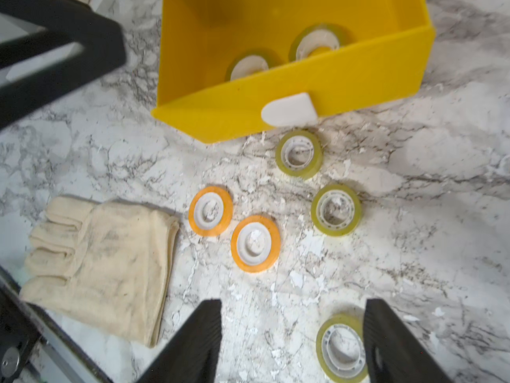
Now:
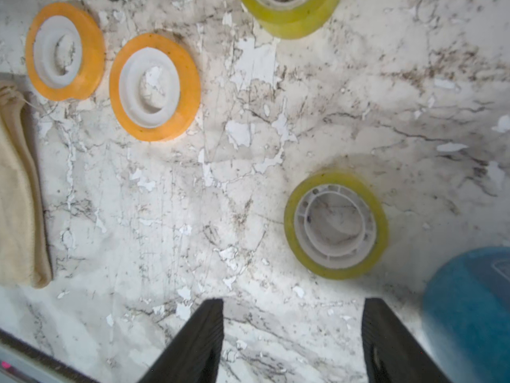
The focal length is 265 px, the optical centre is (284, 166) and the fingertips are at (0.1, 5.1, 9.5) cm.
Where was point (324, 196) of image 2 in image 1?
[339, 330]
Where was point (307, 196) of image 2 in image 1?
[330, 328]
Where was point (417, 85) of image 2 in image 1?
[394, 278]
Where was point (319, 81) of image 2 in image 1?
[344, 262]
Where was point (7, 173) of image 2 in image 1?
[156, 268]
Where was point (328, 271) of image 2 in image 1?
[337, 378]
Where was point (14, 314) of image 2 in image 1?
[120, 364]
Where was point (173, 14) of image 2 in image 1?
[273, 207]
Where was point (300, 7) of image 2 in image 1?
[338, 230]
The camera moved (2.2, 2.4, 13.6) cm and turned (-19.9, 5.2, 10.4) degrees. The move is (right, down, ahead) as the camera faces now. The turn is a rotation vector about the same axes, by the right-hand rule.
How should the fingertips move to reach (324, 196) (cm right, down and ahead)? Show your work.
Same point in image 1: (339, 330)
Lens distortion: small, but non-square pixels can throw off triangulation
Depth by eye: about 13.4 cm
Right of the camera = (x - centre x) * depth / focal length = (324 - 284) * 13.4 / 265 = 2.0 cm
Down from the camera = (y - centre y) * depth / focal length = (196 - 166) * 13.4 / 265 = 1.5 cm
From the fingertips = (right, down, depth) - fingertips = (2.0, 1.5, 13.4) - (0.1, 5.1, 9.5) = (1.9, -3.6, 3.9) cm
If I closed now, would that point be between the fingertips? no
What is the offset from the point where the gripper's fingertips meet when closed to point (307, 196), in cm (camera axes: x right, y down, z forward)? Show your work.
Same point in image 1: (330, 328)
Lens distortion: small, but non-square pixels can throw off triangulation
Depth by eye: about 12.4 cm
Right of the camera = (x - centre x) * depth / focal length = (307 - 284) * 12.4 / 265 = 1.1 cm
Down from the camera = (y - centre y) * depth / focal length = (196 - 166) * 12.4 / 265 = 1.4 cm
From the fingertips = (right, down, depth) - fingertips = (1.1, 1.4, 12.4) - (0.1, 5.1, 9.5) = (1.0, -3.7, 2.9) cm
If I closed now, would that point be between the fingertips? no
